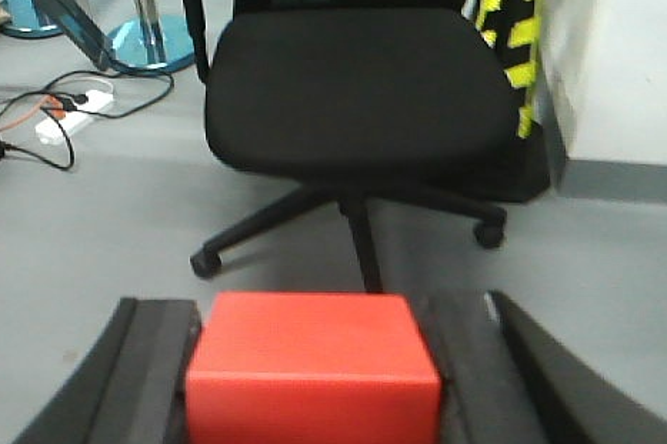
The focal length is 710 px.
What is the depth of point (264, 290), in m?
1.364
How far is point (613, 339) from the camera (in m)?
1.256
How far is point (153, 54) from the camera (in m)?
2.023
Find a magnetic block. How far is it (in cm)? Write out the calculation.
Location: (313, 387)
Edges: (187, 404), (439, 404)
Apparent size = 439 − 187 = 252 px
Real size ≈ 3.1 cm
Depth = focal length × real size ÷ apparent size = 710 × 3.1 ÷ 252 = 8.7 cm
